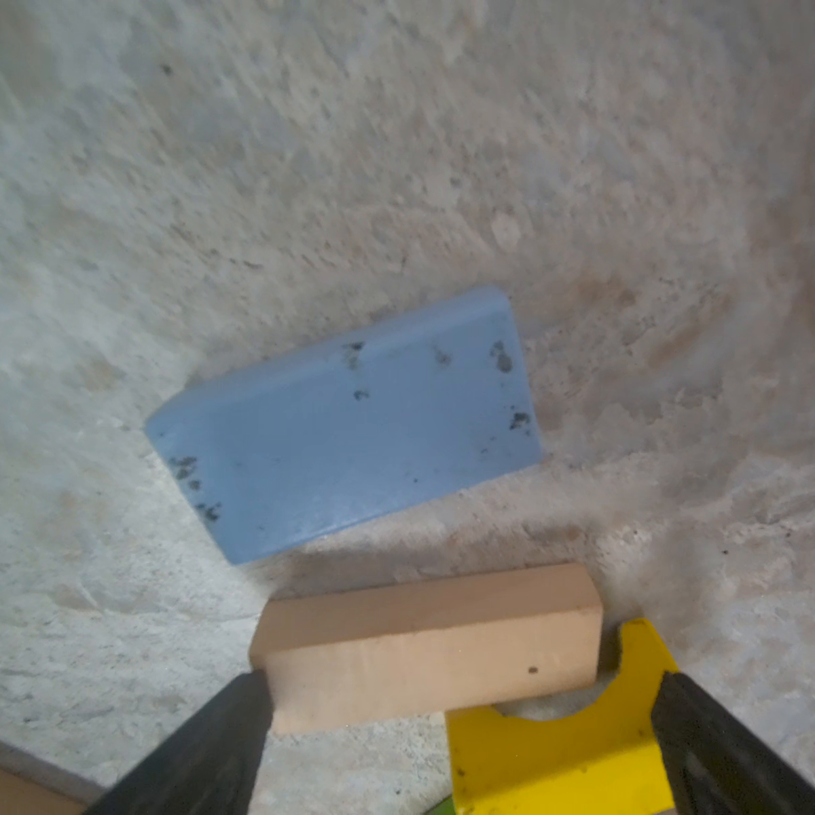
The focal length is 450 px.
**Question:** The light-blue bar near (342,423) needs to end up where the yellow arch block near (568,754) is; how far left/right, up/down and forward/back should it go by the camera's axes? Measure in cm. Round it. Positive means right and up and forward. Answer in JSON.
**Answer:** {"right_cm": 4, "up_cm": -7, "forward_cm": 3}

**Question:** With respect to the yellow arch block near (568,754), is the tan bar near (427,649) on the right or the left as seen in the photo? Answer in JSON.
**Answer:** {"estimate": "left"}

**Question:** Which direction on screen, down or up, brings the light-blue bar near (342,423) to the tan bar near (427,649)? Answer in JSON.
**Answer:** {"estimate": "down"}

